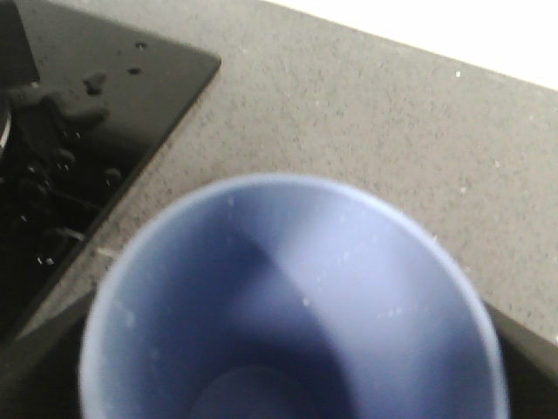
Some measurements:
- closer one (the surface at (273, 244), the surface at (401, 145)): The surface at (273, 244).
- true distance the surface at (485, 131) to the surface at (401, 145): 7.1 centimetres.
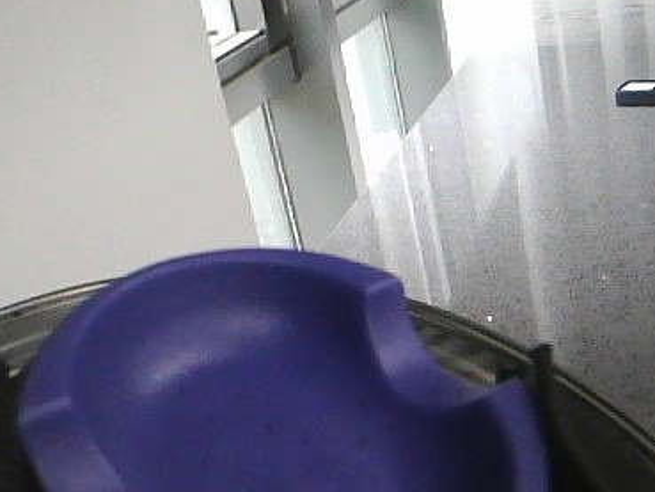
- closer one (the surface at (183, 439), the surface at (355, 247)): The surface at (183, 439).
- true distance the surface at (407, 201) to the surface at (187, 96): 39.3 centimetres.
